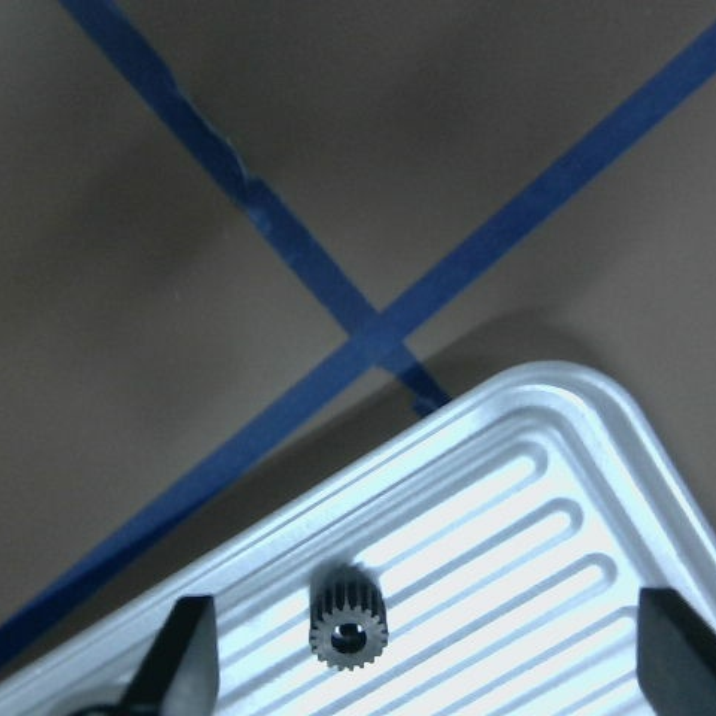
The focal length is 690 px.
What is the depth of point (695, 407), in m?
0.19
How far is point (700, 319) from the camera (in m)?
0.19
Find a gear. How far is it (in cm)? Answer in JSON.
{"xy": [349, 630], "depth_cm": 19.0}
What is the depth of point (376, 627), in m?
0.18
